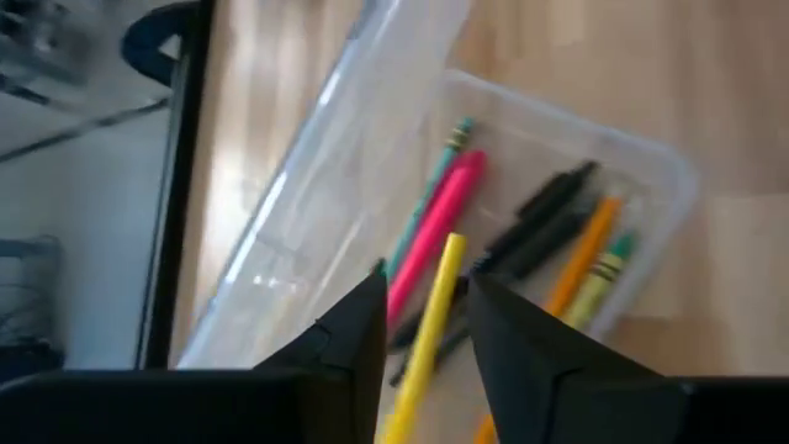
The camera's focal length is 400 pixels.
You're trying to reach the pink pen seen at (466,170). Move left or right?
Right
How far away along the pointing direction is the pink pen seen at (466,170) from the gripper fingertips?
Roughly 108 millimeters
